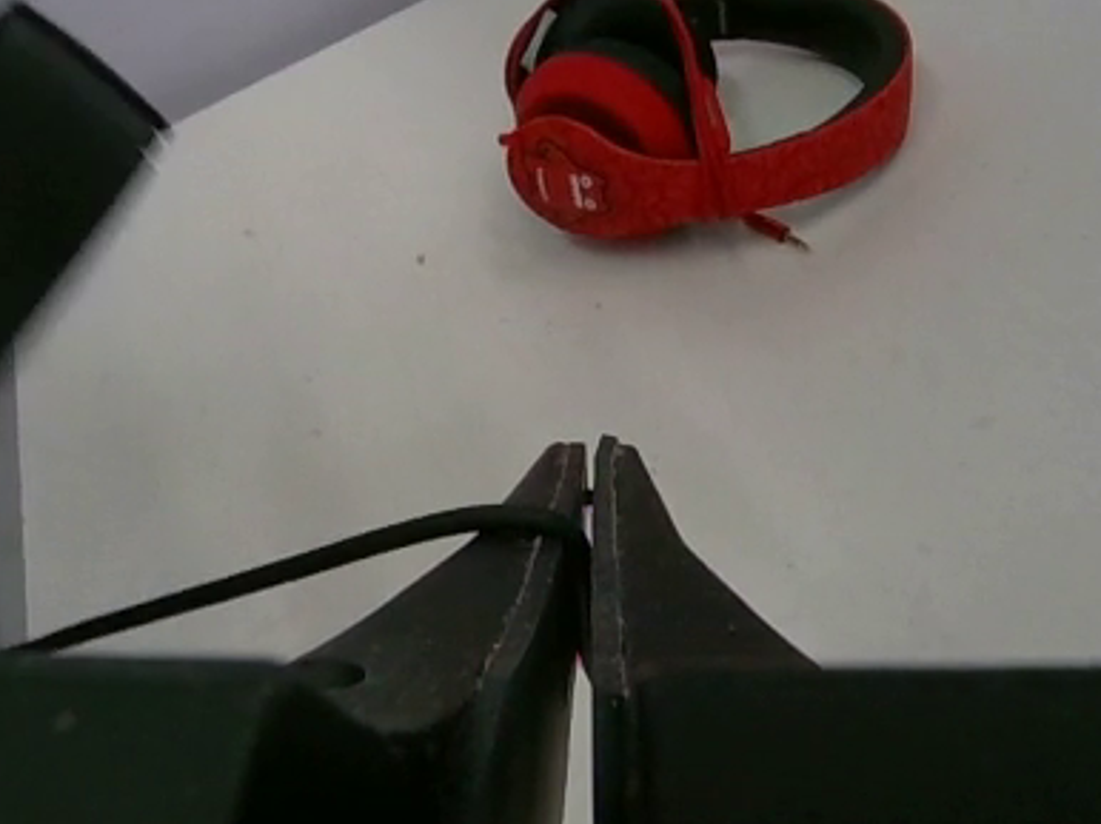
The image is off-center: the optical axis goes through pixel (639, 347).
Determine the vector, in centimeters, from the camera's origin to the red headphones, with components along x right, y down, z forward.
(-0.9, -8.0, 44.5)
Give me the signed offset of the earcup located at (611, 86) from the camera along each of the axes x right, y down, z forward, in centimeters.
(-1.1, -10.5, 44.9)
